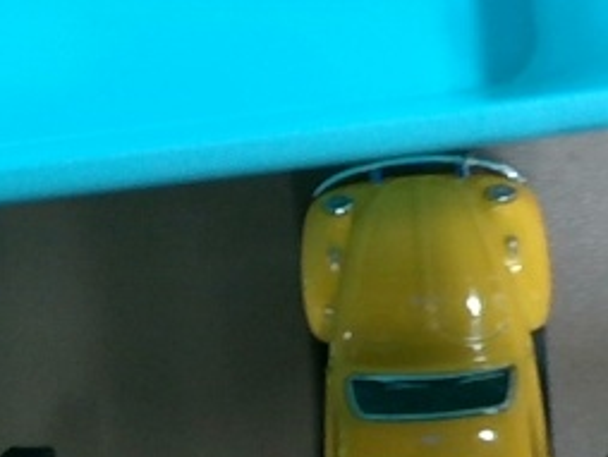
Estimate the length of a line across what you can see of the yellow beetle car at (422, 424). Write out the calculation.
Real size ≈ 3.7 cm
Edge pixels: (323, 431), (546, 417)
Apparent size = √((546 - 323)² + (431 - 417)²) = 223 px
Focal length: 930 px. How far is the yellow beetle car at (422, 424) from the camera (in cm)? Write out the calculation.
Depth = focal length × real size / apparent size = 930 × 3.7 / 223 = 15.4 cm
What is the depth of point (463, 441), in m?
0.145
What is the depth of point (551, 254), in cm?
18.1
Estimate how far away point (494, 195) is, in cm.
16.0
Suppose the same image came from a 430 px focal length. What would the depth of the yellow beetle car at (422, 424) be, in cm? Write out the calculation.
Depth = focal length × real size / apparent size = 430 × 3.7 / 223 = 7.1 cm
